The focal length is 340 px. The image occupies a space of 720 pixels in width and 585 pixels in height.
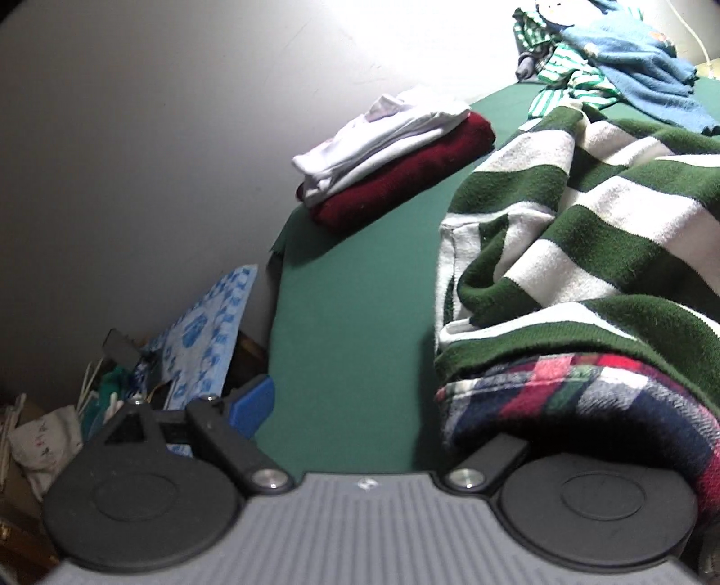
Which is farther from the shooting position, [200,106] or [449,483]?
[200,106]

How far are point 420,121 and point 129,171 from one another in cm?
55.8

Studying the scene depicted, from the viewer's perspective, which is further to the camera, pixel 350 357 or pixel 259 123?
pixel 259 123

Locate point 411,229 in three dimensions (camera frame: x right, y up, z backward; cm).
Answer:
(4.5, 7.8, -36.0)

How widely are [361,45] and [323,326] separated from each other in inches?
18.97

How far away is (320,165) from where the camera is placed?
38.6cm

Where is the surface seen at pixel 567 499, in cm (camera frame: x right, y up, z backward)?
(3.9, -3.9, -4.9)

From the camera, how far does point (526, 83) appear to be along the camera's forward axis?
48.6 cm

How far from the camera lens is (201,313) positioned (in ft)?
1.913

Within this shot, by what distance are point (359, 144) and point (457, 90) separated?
0.302 metres

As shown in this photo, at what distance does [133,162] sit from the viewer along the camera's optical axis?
0.495 m

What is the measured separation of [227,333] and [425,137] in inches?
15.73

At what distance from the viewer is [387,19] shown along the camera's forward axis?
428 millimetres

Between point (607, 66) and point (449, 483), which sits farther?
point (607, 66)

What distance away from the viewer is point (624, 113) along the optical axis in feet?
0.933

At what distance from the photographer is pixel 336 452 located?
0.229m

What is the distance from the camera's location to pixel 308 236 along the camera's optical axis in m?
0.497

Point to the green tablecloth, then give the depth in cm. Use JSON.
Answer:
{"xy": [351, 341], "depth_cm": 29.8}
